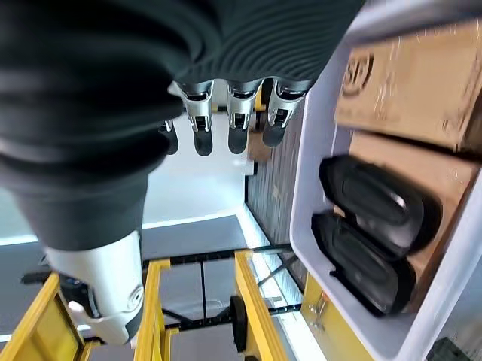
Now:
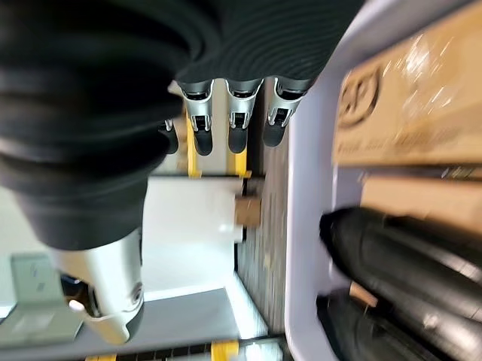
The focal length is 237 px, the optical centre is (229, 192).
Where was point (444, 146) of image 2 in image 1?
[402, 122]
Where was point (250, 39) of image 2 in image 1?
on the gripper
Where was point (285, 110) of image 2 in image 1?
on the gripper
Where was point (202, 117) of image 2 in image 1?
on the gripper
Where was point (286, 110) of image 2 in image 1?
on the gripper
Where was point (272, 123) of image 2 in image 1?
on the gripper
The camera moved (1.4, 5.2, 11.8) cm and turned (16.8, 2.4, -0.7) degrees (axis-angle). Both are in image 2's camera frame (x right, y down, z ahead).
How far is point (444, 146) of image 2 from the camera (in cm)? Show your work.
Same point in image 1: (402, 122)
Lens distortion: small
Corrected for the turn = (402, 122) rotated by (-16.8, -2.4, 0.7) degrees = (381, 196)
Disparity in x = 381 - 444 = -63 px
Pixels from centre = 381 - 229 = 152 px
Depth = (focal length * move right - pixels from centre * move ahead) / disparity = (237 * 1.4 - 152 * 11.8) / (-63) = (331.8 - 1793.6) / (-63) = -1461.8 / (-63) = 23.2 cm
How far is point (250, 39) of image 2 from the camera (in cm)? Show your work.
Same point in image 1: it moves with the camera, so can't triangulate
Depth by eye ~ 6.6 cm
